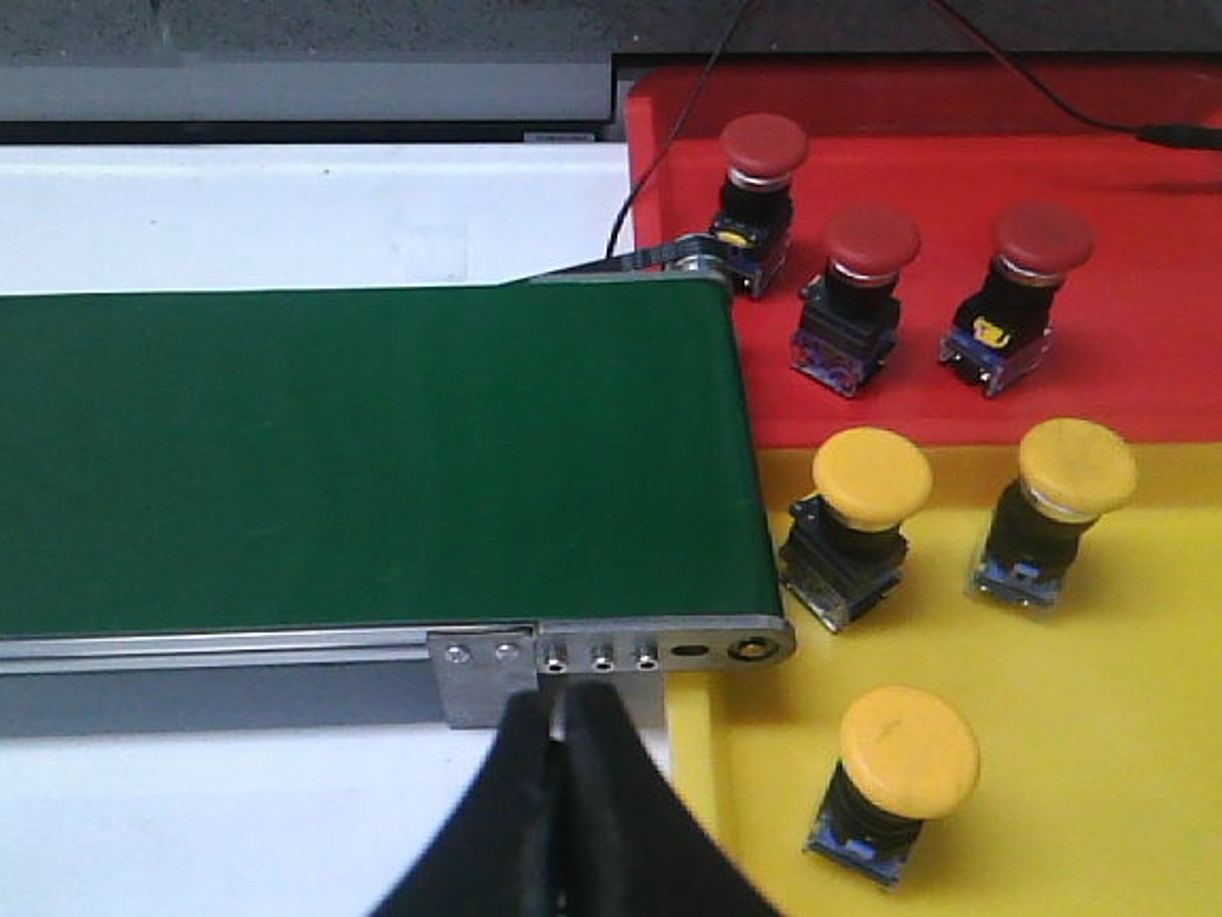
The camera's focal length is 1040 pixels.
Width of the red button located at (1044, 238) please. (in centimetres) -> Somewhere near 3.6 cm.
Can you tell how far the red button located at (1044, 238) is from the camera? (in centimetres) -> 40.4 cm.
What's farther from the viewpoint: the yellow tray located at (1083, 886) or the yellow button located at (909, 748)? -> My answer is the yellow tray.
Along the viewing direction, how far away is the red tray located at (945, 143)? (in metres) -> Depth: 0.564 m.
